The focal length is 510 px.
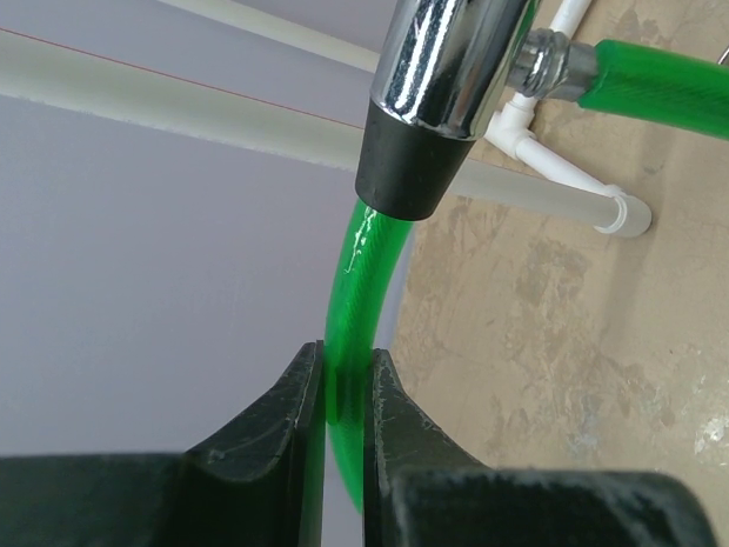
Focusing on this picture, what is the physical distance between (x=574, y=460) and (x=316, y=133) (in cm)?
39.9

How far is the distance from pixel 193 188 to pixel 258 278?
0.144 metres

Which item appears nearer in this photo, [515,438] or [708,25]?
[708,25]

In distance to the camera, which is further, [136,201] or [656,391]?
[136,201]

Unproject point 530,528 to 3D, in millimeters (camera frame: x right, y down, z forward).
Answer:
(10, 16, 31)

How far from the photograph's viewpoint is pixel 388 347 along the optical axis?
77.9 cm

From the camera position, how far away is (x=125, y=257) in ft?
1.986

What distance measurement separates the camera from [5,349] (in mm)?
574

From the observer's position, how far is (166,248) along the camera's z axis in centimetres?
62.2

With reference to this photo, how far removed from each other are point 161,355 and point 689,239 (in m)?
0.599

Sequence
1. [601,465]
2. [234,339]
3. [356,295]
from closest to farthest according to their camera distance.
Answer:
[356,295] → [601,465] → [234,339]

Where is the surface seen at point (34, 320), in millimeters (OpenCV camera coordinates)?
(-377, 54, 580)

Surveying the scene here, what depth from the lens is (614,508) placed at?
0.031 m

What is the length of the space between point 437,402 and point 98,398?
0.431m

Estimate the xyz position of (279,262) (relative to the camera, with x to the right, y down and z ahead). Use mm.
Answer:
(-116, -14, 693)

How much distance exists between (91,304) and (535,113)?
0.557 m

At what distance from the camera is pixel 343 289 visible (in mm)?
112

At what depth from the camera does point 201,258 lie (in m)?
0.644

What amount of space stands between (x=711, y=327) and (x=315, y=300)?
489 millimetres

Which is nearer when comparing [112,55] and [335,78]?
[112,55]

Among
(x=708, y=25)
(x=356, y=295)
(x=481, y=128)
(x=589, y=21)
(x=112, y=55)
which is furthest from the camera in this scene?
(x=112, y=55)

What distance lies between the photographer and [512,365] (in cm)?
55.6

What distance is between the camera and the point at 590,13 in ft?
1.633
